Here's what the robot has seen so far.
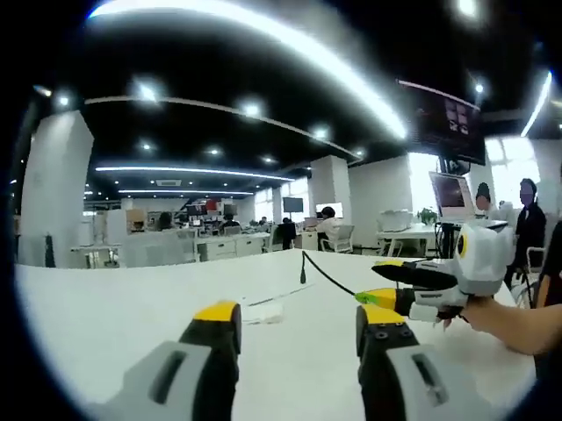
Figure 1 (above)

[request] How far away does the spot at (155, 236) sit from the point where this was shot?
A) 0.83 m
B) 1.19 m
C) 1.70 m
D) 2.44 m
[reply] A) 0.83 m
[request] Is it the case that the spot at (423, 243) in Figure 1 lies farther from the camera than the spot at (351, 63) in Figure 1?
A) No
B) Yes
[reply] B) Yes
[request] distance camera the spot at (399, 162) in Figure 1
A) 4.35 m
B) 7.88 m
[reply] A) 4.35 m
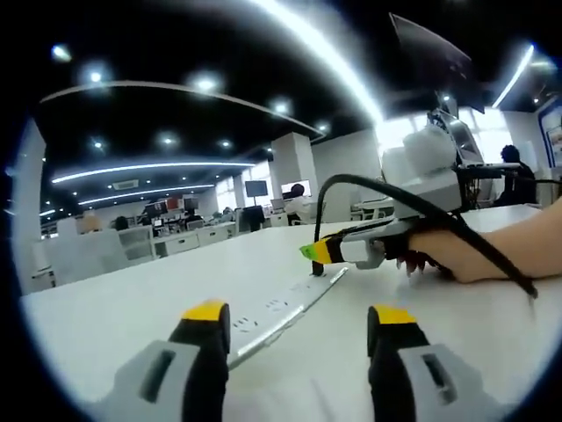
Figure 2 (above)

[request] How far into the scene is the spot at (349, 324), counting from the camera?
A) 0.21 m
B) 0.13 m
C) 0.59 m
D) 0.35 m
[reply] B) 0.13 m
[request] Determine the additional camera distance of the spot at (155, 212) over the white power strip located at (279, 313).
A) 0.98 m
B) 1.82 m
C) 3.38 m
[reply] C) 3.38 m
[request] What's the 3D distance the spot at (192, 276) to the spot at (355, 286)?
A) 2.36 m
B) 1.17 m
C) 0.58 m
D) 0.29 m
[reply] D) 0.29 m
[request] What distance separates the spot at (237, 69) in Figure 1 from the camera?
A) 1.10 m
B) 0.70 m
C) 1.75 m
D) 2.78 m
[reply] C) 1.75 m
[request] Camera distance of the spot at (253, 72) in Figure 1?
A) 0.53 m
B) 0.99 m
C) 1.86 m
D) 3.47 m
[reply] C) 1.86 m
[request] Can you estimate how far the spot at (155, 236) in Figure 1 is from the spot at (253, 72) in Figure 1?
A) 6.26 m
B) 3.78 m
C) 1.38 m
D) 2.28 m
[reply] D) 2.28 m
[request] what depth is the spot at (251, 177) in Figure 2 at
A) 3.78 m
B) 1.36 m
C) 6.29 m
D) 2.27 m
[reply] C) 6.29 m
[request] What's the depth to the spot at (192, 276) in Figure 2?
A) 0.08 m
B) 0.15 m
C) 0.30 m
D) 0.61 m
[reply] C) 0.30 m
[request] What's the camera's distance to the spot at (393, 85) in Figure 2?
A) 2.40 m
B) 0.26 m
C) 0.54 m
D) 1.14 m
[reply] A) 2.40 m
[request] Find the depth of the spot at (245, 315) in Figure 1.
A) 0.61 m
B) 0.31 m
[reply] B) 0.31 m
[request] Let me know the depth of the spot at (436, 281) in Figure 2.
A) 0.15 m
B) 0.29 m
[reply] A) 0.15 m
